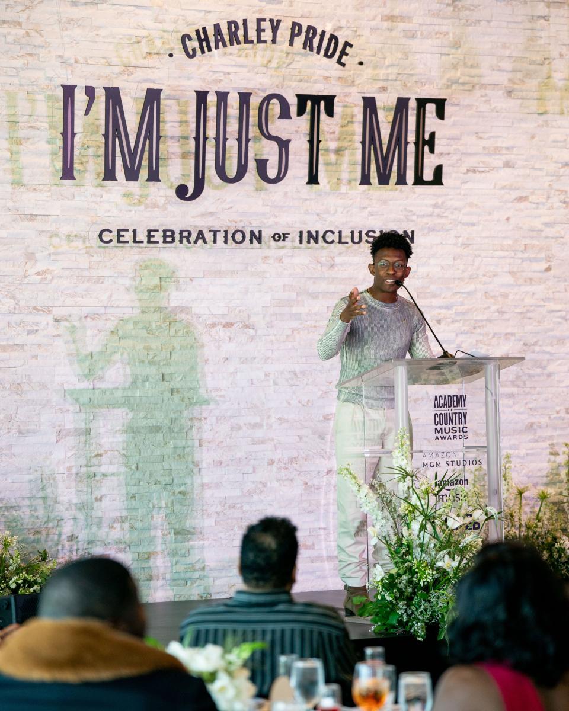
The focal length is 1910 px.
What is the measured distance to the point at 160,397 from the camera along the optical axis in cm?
1248

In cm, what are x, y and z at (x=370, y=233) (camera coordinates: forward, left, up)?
(1312, -59, 84)

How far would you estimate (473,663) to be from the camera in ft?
12.4

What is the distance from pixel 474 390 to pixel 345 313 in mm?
843

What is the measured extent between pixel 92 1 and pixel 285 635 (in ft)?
26.6

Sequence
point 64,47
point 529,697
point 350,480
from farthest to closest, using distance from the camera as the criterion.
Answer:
point 64,47, point 350,480, point 529,697

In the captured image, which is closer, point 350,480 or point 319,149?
point 350,480

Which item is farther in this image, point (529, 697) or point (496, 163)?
point (496, 163)

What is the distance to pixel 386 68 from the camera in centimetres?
1318

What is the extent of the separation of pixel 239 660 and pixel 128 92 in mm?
8740

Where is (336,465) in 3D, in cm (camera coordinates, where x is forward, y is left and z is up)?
(1135, -31, -65)

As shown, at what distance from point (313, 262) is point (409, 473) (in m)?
4.59

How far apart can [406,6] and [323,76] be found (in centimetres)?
81

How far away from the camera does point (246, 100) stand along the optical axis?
1276 centimetres

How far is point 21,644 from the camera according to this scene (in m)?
3.52

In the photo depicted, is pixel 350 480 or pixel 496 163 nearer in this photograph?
pixel 350 480

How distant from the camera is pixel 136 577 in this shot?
12.4 m

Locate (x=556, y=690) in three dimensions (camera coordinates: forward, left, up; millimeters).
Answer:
(3775, -538, -664)

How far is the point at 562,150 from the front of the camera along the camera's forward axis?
45.0 feet

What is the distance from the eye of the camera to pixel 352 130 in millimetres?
13125

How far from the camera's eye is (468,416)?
9.02 meters

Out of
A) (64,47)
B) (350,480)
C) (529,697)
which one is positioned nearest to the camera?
(529,697)

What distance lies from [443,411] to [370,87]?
457 centimetres
